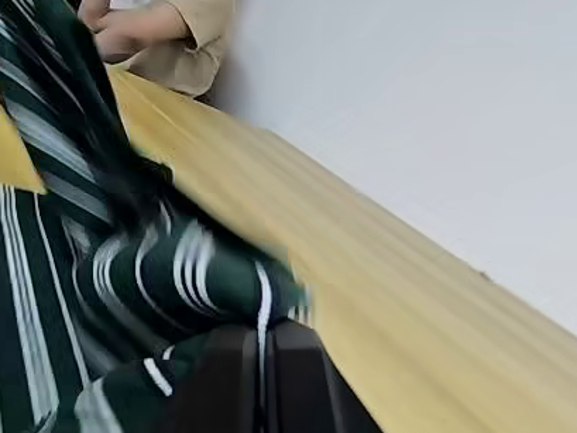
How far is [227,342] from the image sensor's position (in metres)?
0.077

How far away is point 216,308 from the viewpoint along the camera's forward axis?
0.349 feet

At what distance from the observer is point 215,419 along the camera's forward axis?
0.059 m

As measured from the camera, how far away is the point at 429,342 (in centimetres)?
39.8

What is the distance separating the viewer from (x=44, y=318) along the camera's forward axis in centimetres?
19.3

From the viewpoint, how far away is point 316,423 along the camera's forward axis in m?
0.060

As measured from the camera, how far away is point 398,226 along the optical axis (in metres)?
0.784

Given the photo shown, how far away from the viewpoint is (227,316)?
4.07 inches

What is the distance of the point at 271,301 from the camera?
0.096m
